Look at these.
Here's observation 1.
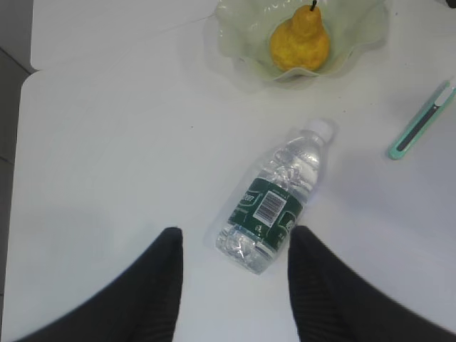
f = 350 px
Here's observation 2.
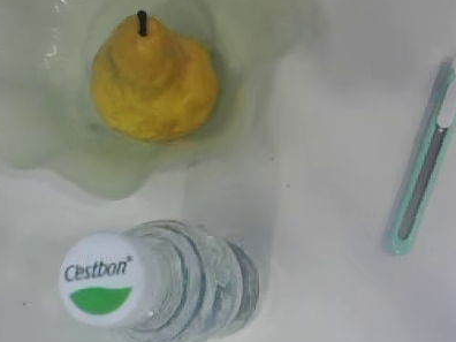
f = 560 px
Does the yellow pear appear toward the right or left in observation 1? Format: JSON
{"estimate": "right"}
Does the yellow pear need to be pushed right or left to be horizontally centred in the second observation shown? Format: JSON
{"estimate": "right"}
